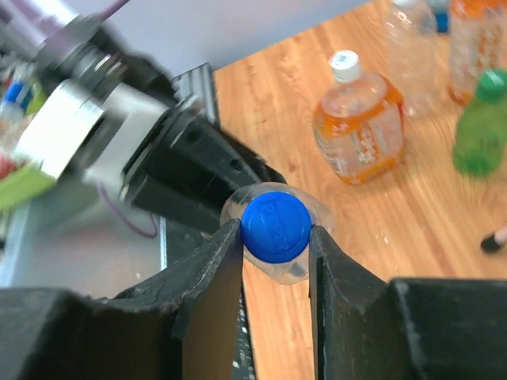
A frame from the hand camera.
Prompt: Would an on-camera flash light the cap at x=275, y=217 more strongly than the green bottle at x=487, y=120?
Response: yes

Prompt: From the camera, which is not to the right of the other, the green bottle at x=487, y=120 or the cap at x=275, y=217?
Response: the cap

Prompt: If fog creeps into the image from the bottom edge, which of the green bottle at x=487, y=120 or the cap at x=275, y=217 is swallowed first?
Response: the cap

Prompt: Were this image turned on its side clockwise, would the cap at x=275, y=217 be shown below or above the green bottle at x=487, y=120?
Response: above

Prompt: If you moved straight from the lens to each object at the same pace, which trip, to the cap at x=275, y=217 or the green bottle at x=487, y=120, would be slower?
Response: the green bottle

